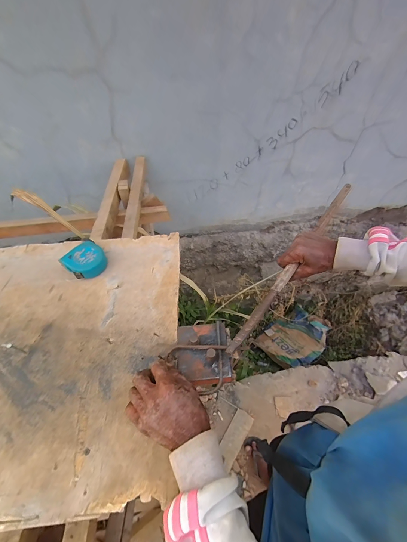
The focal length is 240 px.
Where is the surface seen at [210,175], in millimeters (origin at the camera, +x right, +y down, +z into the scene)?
(32, -455, 1140)

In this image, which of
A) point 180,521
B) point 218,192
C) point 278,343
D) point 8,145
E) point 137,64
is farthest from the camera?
point 278,343

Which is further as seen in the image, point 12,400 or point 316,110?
point 316,110

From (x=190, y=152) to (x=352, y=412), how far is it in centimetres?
104.6

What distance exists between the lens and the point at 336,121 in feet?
3.43

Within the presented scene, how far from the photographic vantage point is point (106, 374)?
0.41 metres

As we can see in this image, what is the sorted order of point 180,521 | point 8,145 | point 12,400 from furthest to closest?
1. point 8,145
2. point 12,400
3. point 180,521

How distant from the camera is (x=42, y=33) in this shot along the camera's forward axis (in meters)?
0.68

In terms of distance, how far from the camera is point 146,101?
0.88m

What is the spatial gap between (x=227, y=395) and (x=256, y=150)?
48.84 inches

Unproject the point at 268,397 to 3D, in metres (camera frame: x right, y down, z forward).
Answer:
(0.355, 0.694, 1.272)

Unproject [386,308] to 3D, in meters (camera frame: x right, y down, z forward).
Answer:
(1.675, 0.346, 2.137)

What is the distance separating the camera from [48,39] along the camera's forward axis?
2.279 feet

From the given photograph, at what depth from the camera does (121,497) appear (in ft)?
1.03

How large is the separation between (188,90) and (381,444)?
1.06 meters

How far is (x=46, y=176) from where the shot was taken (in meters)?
1.03

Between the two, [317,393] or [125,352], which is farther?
[317,393]

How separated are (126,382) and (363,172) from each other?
1.51m

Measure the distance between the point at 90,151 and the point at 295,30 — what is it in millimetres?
804

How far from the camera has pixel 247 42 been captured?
0.76 metres

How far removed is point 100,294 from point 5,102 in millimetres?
806

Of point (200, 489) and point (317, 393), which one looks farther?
point (317, 393)

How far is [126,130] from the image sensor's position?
0.94 meters
